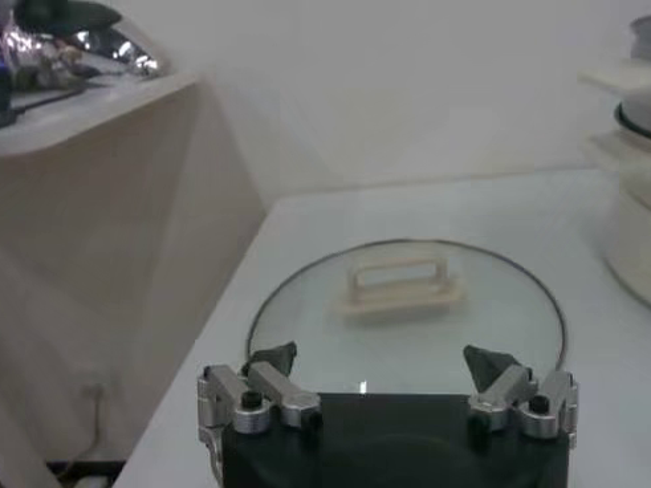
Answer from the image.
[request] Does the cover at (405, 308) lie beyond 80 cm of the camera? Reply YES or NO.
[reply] NO
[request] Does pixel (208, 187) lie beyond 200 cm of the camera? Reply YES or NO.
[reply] NO
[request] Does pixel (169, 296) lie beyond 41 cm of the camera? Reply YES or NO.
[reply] YES
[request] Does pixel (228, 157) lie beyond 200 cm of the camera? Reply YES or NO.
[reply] NO
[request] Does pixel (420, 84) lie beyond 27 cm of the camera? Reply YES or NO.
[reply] YES
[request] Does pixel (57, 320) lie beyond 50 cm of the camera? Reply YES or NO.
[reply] YES
